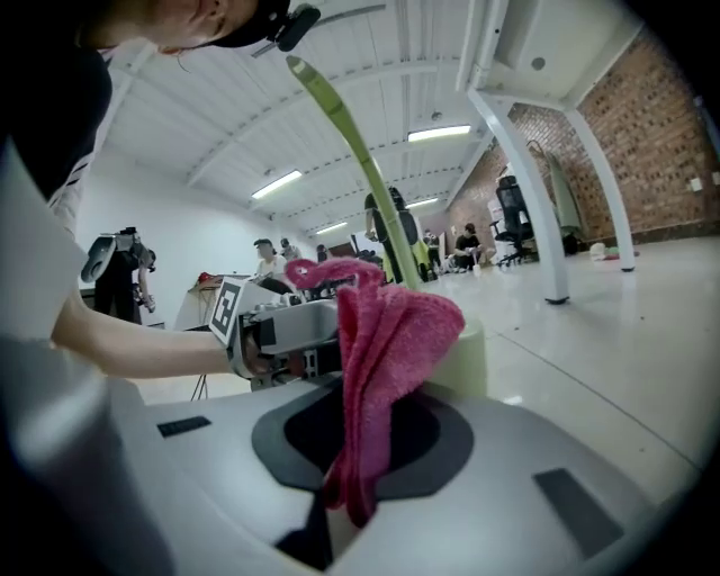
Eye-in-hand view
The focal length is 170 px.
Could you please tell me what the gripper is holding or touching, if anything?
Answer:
The gripper is holding a pink cloth.
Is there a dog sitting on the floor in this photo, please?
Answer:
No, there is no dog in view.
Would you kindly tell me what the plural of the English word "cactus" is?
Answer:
Cacti or cactuses
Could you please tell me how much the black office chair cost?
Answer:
I can't tell the chair's price from a photo.
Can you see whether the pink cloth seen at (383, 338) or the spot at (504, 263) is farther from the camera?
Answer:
spot at (504, 263)
